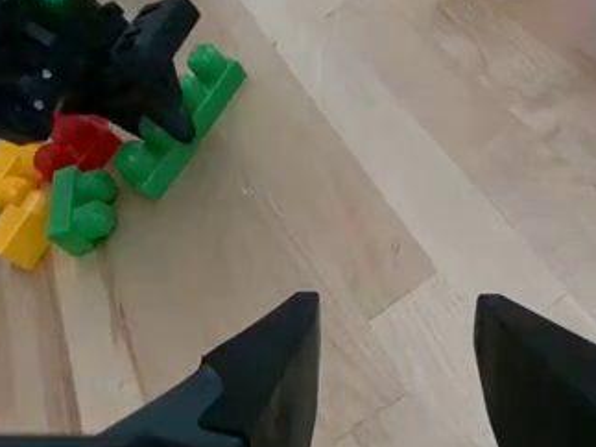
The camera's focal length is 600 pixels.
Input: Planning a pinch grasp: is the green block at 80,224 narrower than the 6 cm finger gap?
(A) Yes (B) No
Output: A
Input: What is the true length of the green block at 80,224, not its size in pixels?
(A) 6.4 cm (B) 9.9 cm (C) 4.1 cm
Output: A
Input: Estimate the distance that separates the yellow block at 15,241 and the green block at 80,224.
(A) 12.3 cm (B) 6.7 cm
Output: B
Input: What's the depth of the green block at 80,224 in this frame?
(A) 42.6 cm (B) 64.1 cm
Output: A
